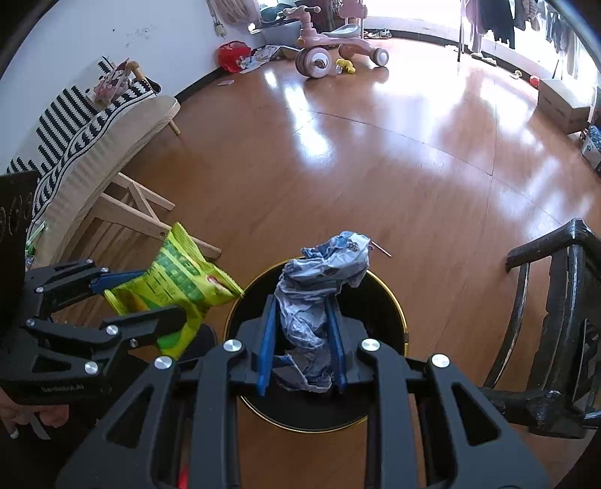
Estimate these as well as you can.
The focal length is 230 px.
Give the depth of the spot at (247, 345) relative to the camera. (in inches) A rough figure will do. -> Roughly 3 inches.
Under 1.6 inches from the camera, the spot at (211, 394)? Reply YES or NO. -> NO
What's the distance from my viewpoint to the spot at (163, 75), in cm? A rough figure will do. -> Roughly 131 centimeters from the viewpoint.
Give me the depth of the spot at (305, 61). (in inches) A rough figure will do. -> 41 inches.
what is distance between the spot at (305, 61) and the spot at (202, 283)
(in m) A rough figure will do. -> Around 1.44 meters.
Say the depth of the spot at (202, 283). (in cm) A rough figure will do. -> The camera is 14 centimeters from the spot at (202, 283).
